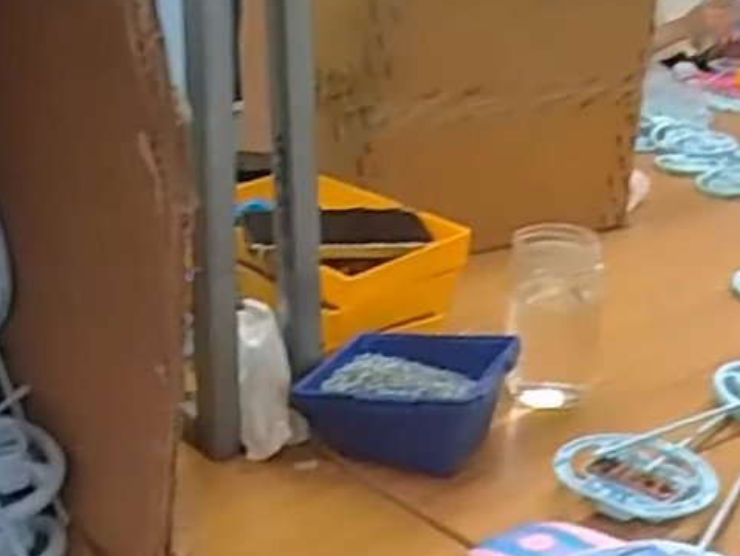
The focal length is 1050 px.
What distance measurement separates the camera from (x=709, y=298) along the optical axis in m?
1.033

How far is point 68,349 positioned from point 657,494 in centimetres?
38.8

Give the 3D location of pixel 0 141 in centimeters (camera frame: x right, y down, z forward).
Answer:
(-24.2, -9.0, 69.5)

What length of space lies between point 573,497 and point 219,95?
1.165 feet

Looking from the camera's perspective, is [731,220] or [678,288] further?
[731,220]

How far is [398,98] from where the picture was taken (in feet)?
3.455

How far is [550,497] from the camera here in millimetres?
711

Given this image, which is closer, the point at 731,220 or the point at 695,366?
the point at 695,366

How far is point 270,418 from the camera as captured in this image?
0.764m

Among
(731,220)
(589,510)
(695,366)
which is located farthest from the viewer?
(731,220)

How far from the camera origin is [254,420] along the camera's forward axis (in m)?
0.767

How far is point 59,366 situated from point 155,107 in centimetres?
23.5

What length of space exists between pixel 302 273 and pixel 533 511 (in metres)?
0.229

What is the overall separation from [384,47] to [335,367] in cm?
37.0

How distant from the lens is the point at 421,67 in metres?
1.045

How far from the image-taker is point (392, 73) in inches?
40.94

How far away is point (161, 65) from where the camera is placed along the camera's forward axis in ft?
1.745

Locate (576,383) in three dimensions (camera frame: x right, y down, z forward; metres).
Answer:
(0.173, 0.088, 0.878)

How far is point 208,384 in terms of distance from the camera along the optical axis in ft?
2.469

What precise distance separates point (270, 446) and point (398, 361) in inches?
4.74

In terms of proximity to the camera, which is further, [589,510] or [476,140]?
[476,140]

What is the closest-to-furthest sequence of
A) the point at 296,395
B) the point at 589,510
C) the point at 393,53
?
the point at 589,510 → the point at 296,395 → the point at 393,53

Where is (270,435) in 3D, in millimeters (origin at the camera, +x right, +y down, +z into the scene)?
(-72, 114, 763)
